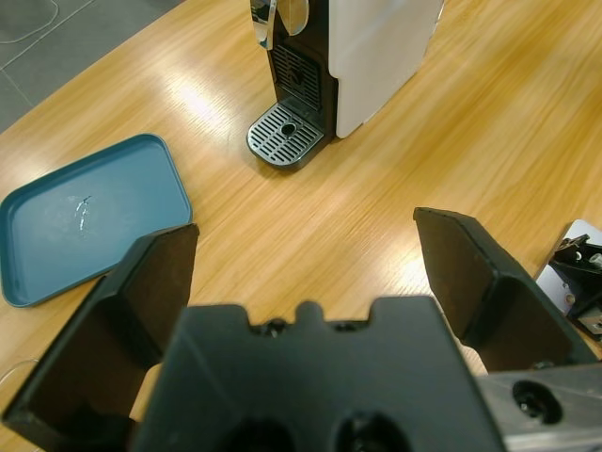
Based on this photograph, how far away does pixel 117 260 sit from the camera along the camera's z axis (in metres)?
0.331

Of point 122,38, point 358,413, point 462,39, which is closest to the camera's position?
point 358,413

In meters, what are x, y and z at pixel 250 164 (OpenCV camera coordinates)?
(-0.075, -0.105, 0.369)

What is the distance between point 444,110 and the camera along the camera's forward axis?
0.380 meters

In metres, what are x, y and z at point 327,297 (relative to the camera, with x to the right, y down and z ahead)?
(0.023, 0.058, 0.305)

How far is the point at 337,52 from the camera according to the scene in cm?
24.7

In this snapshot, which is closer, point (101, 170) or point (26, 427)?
point (26, 427)

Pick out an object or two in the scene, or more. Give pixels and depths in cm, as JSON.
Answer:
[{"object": "drip grate", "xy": [285, 137], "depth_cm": 35.0}, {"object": "teal tray", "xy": [88, 217], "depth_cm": 35.3}, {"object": "machine", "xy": [377, 48], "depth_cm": 28.4}]

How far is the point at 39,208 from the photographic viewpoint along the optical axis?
1.189ft

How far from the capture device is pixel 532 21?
17.01 inches

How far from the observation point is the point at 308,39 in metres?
0.250

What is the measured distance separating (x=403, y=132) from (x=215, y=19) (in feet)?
1.253

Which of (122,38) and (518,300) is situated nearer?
(518,300)

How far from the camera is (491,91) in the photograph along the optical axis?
0.387 m

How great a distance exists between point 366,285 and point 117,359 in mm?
260

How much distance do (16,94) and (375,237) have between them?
232.4cm

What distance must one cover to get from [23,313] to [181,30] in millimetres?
482

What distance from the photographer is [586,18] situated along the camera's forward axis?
1.414 feet
